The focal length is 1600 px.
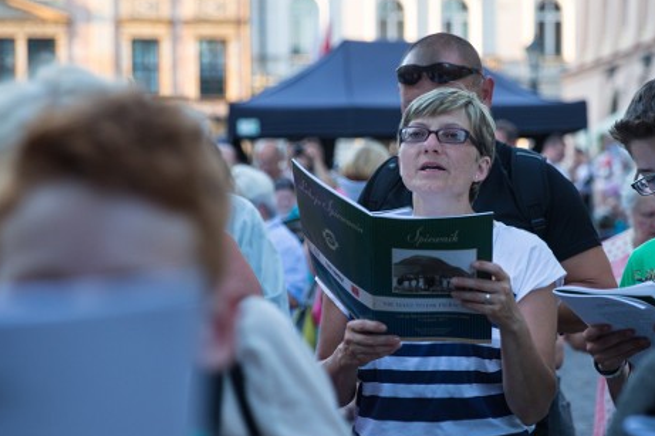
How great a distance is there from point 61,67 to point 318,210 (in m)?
1.92

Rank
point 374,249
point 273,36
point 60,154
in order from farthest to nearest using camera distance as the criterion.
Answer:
point 273,36
point 374,249
point 60,154

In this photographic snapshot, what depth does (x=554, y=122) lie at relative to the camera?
606 inches

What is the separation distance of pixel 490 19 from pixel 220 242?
5303cm

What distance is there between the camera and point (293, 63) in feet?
179

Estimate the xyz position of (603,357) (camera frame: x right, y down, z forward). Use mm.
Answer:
(660, 334, 3806)

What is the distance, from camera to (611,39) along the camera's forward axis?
41.7 m

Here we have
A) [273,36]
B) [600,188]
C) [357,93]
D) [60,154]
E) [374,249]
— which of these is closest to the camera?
[60,154]

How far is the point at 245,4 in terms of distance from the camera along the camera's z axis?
55.0 m

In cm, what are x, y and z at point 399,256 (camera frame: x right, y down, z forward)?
(16, 9, 360)

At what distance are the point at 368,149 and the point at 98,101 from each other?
984 centimetres

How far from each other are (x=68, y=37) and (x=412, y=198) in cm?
5290

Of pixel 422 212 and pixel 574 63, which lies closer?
pixel 422 212

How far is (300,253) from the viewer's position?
9.52 metres

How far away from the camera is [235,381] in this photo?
72.0 inches

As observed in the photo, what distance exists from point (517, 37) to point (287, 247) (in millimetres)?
45061

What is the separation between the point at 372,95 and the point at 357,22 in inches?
1540

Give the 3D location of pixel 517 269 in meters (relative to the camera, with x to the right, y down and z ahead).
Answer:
(0.47, 0.13, 3.93)

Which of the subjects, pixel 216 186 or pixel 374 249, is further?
pixel 374 249

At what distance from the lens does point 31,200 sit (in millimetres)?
1411

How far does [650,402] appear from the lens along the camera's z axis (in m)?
2.24

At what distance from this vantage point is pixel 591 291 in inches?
136

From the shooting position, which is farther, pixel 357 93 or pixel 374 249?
pixel 357 93
